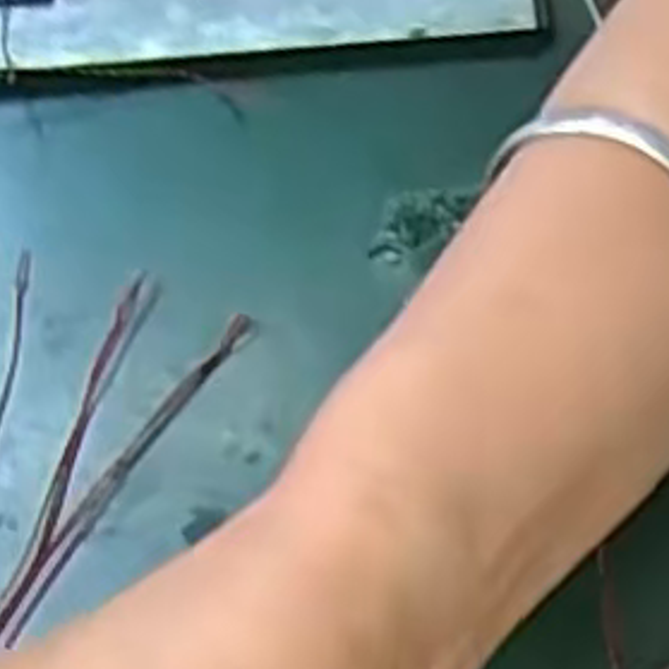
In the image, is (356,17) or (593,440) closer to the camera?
(593,440)

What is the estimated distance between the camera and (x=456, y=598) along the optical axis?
0.758 feet

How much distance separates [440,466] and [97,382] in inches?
5.16

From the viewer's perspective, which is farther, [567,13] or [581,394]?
[567,13]

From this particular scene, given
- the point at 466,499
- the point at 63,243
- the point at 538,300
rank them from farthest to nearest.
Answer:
the point at 63,243
the point at 538,300
the point at 466,499

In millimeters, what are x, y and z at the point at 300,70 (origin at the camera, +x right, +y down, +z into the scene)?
(-8, -66, 389)

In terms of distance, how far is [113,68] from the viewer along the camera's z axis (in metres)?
0.389

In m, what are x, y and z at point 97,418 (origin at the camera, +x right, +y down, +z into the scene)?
(-0.051, 0.018, 0.337)

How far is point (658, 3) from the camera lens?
0.321 metres

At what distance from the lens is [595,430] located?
252 mm

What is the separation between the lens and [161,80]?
0.389 meters

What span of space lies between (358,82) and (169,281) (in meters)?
0.072

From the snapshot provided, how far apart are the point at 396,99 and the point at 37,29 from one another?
9.2 centimetres

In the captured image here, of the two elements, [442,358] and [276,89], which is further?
[276,89]

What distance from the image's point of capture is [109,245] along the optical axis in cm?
36.4

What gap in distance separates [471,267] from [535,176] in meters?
0.028

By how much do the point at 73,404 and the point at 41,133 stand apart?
77mm

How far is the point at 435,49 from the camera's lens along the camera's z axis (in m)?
0.386

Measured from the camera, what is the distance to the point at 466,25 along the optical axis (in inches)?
15.29

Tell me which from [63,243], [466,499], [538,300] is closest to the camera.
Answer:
[466,499]

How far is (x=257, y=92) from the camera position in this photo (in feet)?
1.277

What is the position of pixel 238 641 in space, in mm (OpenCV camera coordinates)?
(-13, 40, 202)
